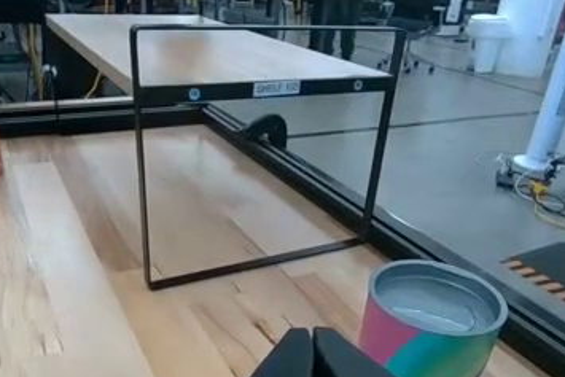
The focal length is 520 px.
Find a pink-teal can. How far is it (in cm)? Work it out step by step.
Pixel: (430, 333)
Endpoints: (366, 302), (489, 358)
Size in pixels = √((489 − 366)² + (358 − 302)²) = 135 px
Physical size ≈ 6.1 cm
Depth = focal length × physical size / size in pixels = 520 × 6.1 / 135 = 23.5 cm
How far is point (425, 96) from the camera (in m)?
4.263
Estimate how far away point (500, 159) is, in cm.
316.4
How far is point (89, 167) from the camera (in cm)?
59.0
